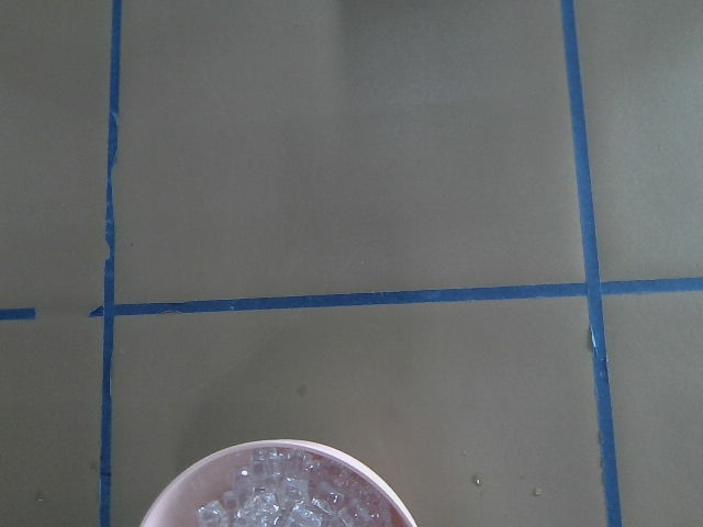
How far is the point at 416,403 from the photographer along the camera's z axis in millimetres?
400

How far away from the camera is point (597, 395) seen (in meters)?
0.381

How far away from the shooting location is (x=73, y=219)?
463 mm

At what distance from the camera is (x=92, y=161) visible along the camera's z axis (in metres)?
0.466

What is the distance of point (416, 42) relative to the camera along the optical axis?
430mm

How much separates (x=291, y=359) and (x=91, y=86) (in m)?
0.318

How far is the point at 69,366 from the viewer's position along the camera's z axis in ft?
1.471

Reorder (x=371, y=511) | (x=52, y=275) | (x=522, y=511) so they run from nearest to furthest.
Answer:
(x=371, y=511) < (x=522, y=511) < (x=52, y=275)

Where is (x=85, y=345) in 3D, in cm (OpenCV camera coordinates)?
(-23.6, 7.4, 44.8)

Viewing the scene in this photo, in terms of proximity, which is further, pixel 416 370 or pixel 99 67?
pixel 99 67

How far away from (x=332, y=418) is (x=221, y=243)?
17.5cm

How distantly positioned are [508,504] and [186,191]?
0.366 meters

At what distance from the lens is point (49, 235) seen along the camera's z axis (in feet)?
1.525

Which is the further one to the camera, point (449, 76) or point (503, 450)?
point (449, 76)

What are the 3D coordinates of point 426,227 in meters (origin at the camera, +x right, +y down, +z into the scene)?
(0.060, -0.028, 0.413)

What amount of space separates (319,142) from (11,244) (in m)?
0.303

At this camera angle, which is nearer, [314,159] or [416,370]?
[416,370]

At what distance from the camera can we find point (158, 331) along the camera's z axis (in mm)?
439

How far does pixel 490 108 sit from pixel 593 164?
0.303ft

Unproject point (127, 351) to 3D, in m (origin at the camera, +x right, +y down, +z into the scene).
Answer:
(-0.195, 0.078, 0.441)

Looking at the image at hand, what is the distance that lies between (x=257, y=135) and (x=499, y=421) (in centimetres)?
30.9

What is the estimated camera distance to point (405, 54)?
0.431 m

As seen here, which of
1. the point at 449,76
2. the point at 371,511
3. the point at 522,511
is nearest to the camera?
the point at 371,511
